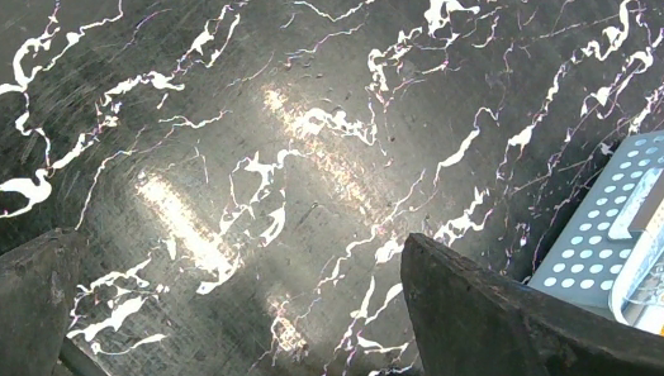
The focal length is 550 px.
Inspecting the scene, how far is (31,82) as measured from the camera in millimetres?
287

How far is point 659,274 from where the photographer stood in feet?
1.690

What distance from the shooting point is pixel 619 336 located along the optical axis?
0.291ft

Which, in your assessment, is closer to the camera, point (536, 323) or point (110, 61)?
point (536, 323)

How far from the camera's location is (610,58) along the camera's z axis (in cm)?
53.8

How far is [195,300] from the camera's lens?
12.89 inches

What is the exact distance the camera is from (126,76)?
1.033 ft

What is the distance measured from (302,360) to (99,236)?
15.4cm

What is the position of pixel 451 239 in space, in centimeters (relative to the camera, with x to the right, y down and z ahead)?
(8.7, 3.9, 43.0)

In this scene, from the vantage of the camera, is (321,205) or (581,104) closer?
(321,205)

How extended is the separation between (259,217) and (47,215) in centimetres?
12.9

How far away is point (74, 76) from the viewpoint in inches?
11.78

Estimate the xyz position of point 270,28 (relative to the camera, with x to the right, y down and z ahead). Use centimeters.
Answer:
(-4.2, -10.8, 36.6)

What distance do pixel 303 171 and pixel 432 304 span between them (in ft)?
0.804

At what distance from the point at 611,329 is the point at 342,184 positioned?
0.297m

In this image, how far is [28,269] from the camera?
10.8cm

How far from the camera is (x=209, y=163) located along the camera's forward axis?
338 millimetres

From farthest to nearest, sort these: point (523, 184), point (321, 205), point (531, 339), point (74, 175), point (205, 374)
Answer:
1. point (523, 184)
2. point (321, 205)
3. point (205, 374)
4. point (74, 175)
5. point (531, 339)

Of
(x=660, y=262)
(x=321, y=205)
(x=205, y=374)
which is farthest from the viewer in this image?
(x=660, y=262)

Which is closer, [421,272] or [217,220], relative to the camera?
[421,272]

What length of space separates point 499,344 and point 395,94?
1.080 feet

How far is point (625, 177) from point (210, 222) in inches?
13.51

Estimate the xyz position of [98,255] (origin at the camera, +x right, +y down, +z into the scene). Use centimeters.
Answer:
(-13.5, 3.9, 30.0)
